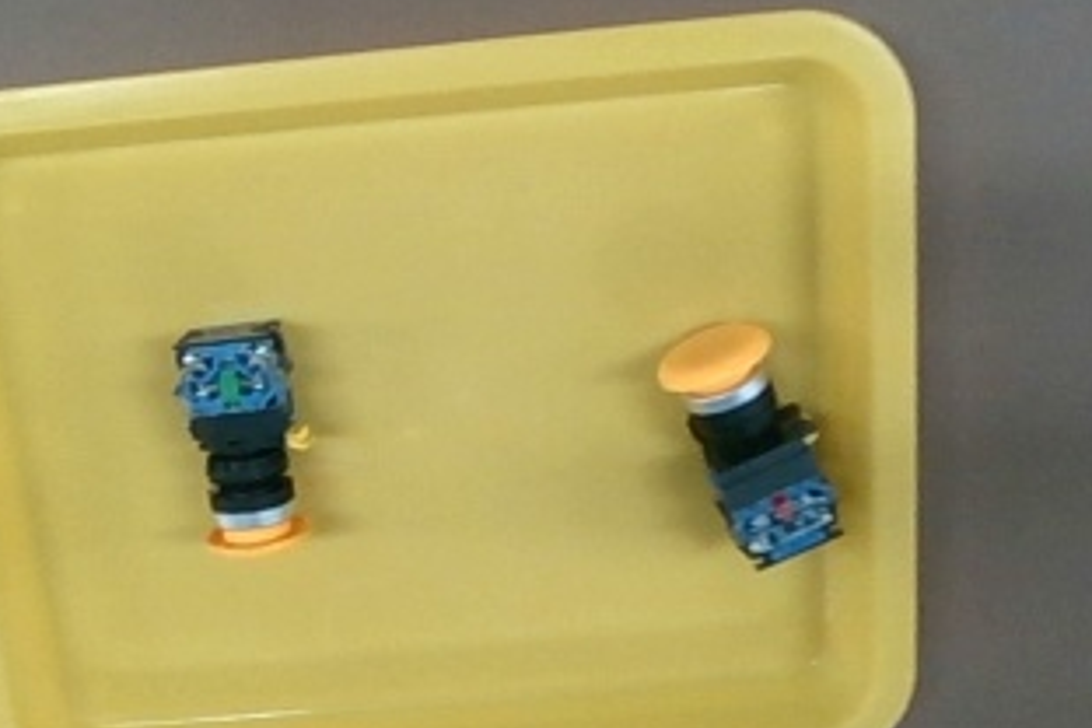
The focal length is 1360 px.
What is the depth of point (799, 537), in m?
0.457
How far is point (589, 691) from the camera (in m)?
0.503
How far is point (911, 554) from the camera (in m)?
0.461
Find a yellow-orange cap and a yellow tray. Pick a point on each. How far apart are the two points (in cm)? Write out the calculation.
Yellow-orange cap: pixel (722, 355), depth ≈ 44.4 cm
Yellow tray: pixel (481, 232), depth ≈ 45.9 cm
Gap in the image plane ≈ 8.9 cm
Depth gap = 45.9 - 44.4 = 1.5 cm
Distance = √(gap in the image plane² + depth gap²) = √(8.9² + 1.5²) = 9.0 cm
